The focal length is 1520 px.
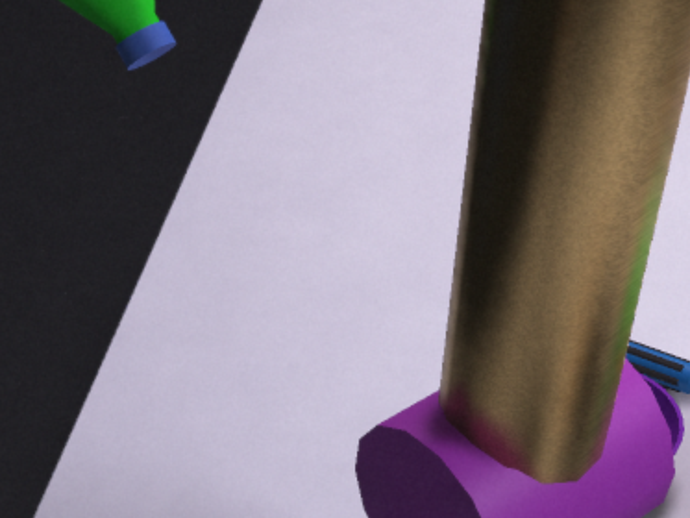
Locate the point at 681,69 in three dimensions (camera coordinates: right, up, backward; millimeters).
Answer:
(116, 65, -518)

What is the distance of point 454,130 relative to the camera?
136.0 cm

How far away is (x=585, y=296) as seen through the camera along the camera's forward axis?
0.571 metres

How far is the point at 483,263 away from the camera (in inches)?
22.82

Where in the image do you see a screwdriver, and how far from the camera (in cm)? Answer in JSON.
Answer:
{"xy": [672, 370], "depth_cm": 103.0}

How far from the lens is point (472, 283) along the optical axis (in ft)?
1.942

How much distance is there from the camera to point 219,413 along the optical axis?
1051 millimetres

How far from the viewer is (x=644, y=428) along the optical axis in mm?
670

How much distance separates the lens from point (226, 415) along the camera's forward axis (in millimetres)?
1049

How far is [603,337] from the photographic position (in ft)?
1.938
